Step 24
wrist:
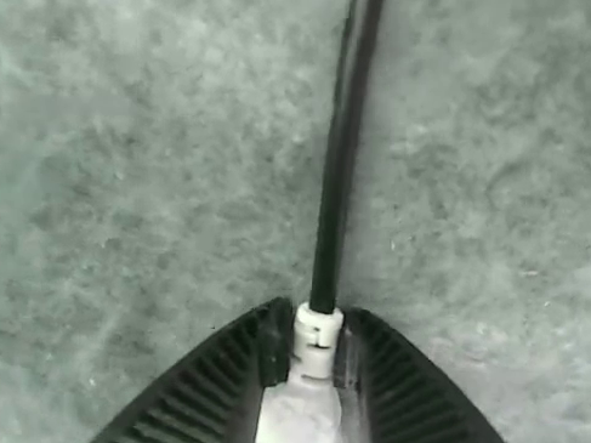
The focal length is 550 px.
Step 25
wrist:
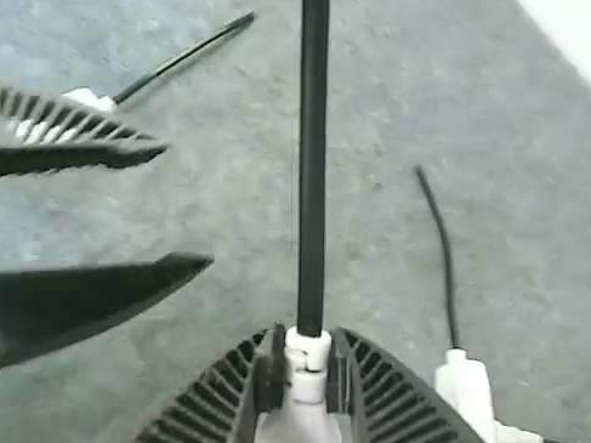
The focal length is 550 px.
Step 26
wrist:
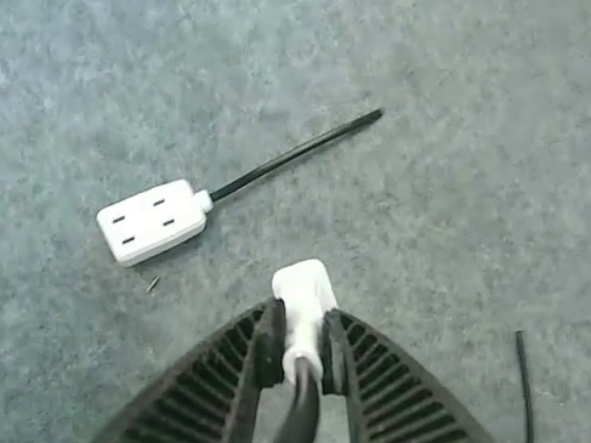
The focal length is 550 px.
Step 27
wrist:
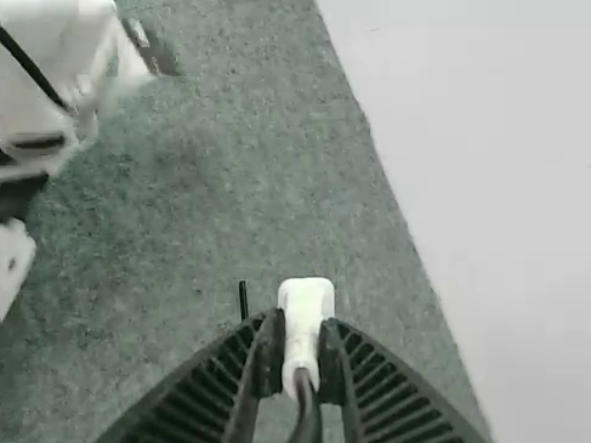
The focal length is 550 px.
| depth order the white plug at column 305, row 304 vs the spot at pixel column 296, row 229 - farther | spot at pixel column 296, row 229 |
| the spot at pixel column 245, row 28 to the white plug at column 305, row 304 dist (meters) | 0.409 |
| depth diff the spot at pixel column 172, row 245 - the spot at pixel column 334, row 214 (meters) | -0.088 |
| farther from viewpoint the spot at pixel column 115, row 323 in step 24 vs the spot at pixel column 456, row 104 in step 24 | spot at pixel column 115, row 323 in step 24 |
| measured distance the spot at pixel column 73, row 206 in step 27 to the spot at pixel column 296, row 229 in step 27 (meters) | 0.167 |
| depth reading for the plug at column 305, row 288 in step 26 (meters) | 0.152 |
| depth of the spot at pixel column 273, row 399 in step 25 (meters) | 0.113 |
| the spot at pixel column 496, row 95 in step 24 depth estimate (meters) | 0.094 |
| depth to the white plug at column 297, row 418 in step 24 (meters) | 0.119 |
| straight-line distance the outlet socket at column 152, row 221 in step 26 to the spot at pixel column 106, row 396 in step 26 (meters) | 0.090 |
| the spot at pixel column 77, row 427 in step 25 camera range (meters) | 0.285 |
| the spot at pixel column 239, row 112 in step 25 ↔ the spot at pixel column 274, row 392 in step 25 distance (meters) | 0.281 |
